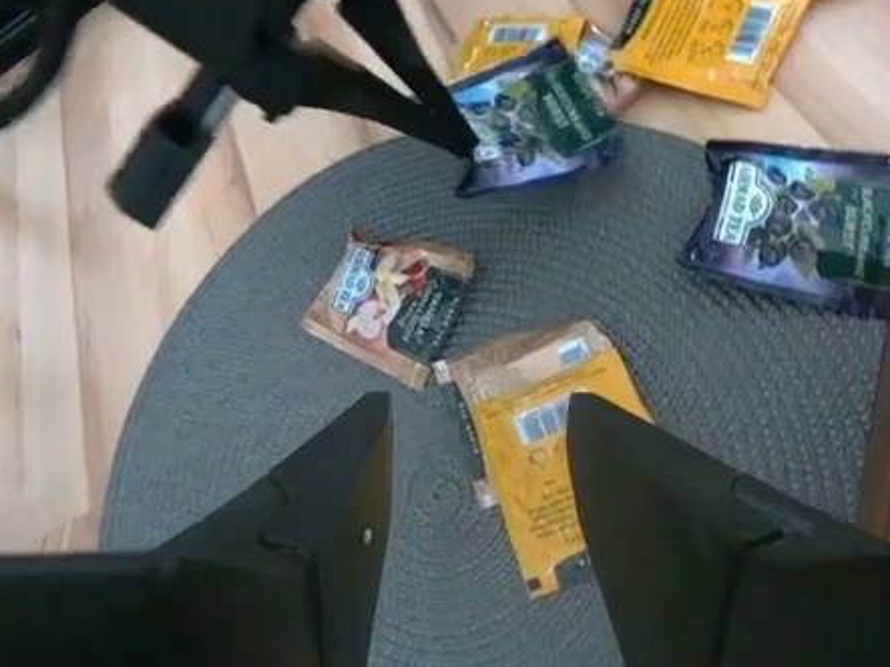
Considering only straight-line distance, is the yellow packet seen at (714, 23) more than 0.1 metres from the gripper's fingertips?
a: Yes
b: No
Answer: a
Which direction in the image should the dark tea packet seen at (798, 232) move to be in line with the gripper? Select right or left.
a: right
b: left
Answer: b
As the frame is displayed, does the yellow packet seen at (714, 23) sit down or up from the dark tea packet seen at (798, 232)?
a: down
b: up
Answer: b
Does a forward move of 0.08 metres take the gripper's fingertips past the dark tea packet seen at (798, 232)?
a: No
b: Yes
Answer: a
